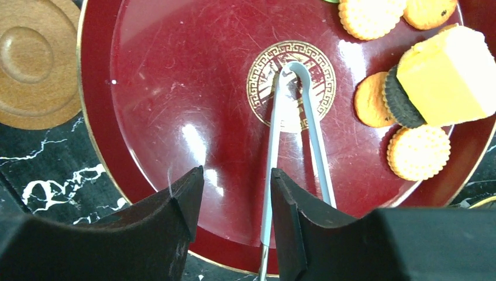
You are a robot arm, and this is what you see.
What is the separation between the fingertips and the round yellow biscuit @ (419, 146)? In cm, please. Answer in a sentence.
The distance separating the round yellow biscuit @ (419, 146) from the fingertips is 15.1cm.

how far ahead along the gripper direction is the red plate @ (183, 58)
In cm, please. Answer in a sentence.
The approach depth from the fingertips to the red plate @ (183, 58) is about 9.1cm.

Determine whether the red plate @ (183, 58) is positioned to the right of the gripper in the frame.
Nope

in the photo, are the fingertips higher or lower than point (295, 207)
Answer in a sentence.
In the photo, the fingertips appear higher than point (295, 207).

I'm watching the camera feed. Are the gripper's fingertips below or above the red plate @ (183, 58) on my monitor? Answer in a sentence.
The gripper's fingertips appear below the red plate @ (183, 58) in the shot.

